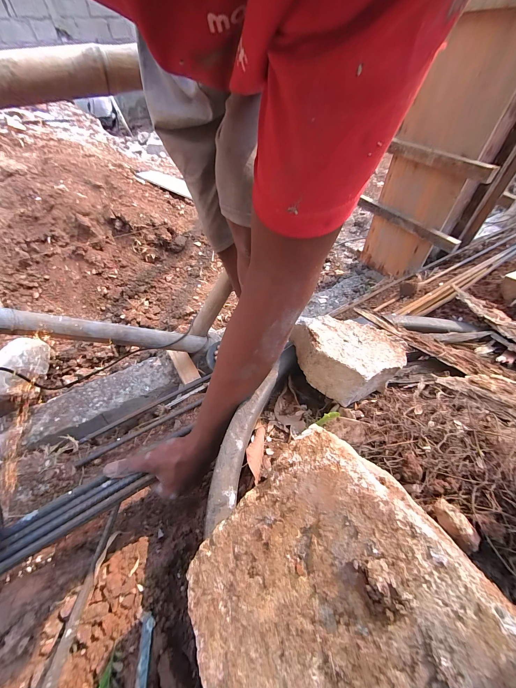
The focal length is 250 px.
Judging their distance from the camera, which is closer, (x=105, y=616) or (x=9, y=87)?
(x=105, y=616)

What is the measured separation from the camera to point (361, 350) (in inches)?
11.67

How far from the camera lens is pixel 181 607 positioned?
0.893ft

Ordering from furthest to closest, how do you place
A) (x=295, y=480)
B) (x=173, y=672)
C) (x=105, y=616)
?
(x=105, y=616) > (x=173, y=672) > (x=295, y=480)

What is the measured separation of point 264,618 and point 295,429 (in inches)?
7.02

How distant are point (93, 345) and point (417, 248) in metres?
1.33

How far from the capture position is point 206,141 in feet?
1.53

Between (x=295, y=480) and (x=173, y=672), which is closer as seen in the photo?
(x=295, y=480)

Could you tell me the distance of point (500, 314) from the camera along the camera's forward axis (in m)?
0.38

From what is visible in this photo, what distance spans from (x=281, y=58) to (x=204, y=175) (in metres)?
0.41

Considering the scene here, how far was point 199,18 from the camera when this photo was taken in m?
0.18

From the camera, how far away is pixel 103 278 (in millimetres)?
1096

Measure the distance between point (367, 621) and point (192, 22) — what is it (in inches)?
14.65

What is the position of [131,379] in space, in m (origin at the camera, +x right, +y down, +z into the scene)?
(-0.431, 0.119, 0.863)

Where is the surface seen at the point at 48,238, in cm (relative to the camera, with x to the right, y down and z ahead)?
(-87.1, -44.0, 105.6)

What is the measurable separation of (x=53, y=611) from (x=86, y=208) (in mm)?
1334

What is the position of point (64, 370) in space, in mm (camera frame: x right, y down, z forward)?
(-688, 95, 905)

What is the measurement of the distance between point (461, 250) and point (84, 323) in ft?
4.57

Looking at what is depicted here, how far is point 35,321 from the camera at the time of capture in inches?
21.82

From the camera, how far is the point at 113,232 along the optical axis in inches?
45.45

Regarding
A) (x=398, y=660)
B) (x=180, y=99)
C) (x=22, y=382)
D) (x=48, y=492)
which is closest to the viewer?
(x=398, y=660)

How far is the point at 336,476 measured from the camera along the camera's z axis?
151 mm

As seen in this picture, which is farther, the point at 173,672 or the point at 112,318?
the point at 112,318
